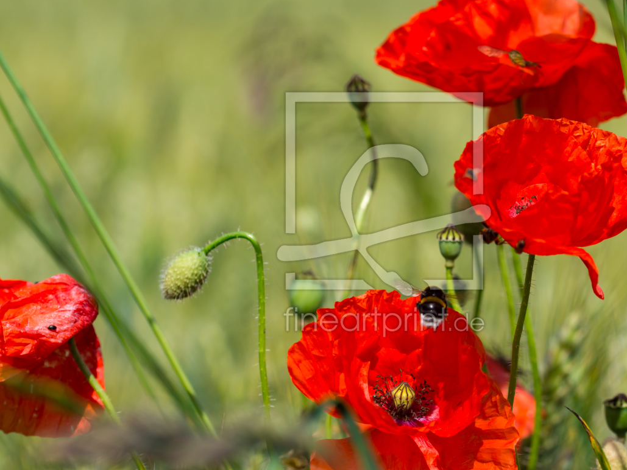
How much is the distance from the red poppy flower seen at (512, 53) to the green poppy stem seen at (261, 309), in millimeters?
111 mm

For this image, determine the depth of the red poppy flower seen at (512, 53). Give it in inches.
12.5 in

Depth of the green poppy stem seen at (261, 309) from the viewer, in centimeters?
27.9 cm

